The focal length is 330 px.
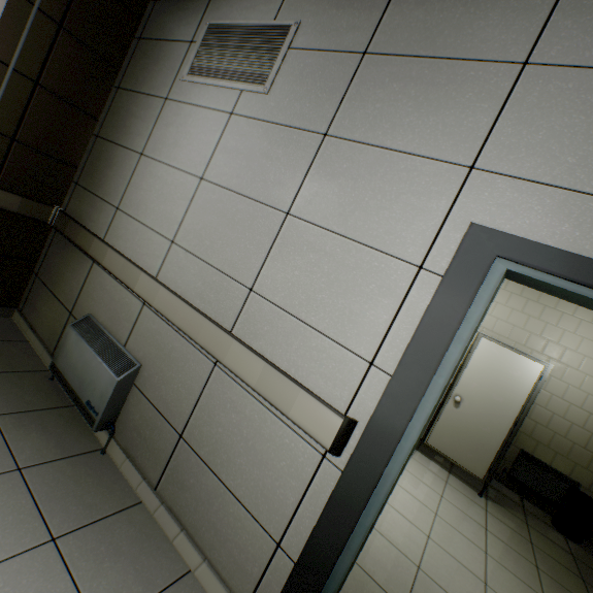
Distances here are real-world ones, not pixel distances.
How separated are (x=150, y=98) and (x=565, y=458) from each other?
6967 mm

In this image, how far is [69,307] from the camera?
2887 millimetres

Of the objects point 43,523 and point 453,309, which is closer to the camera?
point 453,309

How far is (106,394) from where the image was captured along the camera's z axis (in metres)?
2.22

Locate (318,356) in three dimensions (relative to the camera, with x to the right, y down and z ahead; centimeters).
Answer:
(11, 30, 165)

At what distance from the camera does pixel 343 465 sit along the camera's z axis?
59.2 inches

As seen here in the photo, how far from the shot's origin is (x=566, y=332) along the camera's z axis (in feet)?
16.6

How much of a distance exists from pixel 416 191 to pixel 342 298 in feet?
2.01

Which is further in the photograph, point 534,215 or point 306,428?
point 306,428

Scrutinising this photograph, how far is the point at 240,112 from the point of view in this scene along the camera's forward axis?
2206mm

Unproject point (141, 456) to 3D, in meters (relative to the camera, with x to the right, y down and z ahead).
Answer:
(-0.98, 1.02, 2.16)

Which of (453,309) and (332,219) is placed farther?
(332,219)

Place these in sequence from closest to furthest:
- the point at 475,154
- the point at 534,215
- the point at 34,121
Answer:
1. the point at 534,215
2. the point at 475,154
3. the point at 34,121

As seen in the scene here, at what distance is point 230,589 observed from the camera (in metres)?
1.70

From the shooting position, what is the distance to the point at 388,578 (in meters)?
2.36

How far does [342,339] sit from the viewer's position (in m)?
1.60

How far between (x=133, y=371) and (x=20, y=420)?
0.78 metres

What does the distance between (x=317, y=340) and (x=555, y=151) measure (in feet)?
4.22

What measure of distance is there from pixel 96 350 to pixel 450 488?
4.31 metres

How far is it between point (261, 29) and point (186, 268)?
1.70 meters

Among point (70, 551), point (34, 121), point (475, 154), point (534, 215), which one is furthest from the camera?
point (34, 121)

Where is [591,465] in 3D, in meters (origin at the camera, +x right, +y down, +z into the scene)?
(4.27, 2.44, 4.70)

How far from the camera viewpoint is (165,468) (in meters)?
2.04
